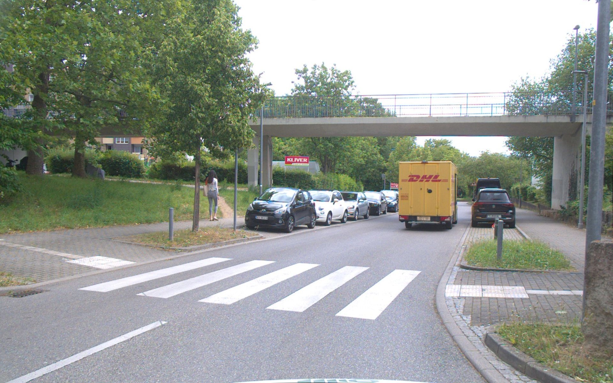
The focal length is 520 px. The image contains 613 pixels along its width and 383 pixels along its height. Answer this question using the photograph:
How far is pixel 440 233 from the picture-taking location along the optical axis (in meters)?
18.9

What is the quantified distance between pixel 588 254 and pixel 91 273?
10199 millimetres

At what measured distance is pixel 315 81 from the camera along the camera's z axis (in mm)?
43913

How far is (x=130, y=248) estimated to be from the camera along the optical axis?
11.2 meters

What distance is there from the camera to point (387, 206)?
3625 cm

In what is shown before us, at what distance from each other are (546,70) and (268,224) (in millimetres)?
29932

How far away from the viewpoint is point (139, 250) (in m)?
11.1

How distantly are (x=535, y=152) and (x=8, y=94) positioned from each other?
112 ft

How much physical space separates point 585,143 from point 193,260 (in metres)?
24.2

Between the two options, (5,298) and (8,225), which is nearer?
(5,298)

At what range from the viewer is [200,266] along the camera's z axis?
9848mm

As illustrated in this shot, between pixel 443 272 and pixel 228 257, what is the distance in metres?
4.67

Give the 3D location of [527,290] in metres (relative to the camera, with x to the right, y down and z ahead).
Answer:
(3.07, 1.39, 7.31)

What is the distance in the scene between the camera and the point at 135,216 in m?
16.5

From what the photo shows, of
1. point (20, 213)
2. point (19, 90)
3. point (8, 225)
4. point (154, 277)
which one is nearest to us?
point (154, 277)

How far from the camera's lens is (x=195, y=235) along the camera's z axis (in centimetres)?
1375

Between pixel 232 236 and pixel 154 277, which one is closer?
pixel 154 277

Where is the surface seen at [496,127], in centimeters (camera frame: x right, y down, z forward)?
(1033, -323, 2882)

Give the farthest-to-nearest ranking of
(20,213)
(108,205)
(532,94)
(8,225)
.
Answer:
(532,94)
(108,205)
(20,213)
(8,225)

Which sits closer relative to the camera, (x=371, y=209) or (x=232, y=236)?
(x=232, y=236)

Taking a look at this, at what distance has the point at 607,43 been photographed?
187 inches

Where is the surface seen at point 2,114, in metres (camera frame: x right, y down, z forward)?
(-7.79, -1.78, 13.01)

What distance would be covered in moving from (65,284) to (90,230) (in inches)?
244
